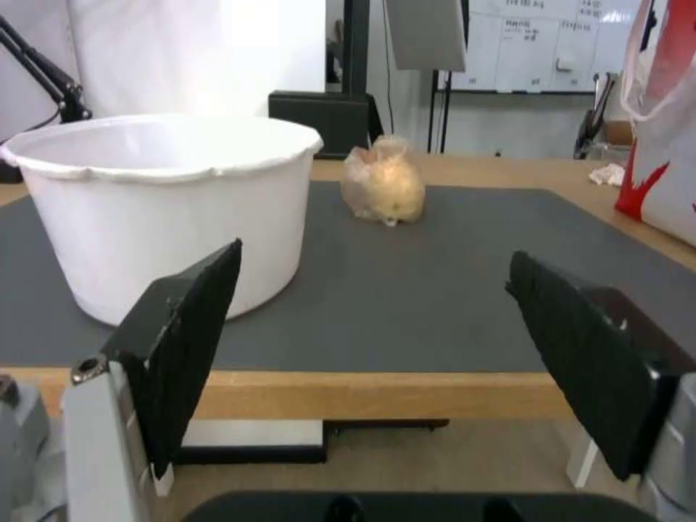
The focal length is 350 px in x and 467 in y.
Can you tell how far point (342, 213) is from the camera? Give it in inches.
18.9 inches or so.
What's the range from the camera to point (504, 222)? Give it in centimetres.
Somewhere near 48.2 centimetres.
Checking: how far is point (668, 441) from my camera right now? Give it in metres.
Close to 0.073 metres.
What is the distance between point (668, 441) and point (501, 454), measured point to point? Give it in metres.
It's about 1.350 metres.
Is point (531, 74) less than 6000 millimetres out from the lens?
yes
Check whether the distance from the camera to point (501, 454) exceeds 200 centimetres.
no
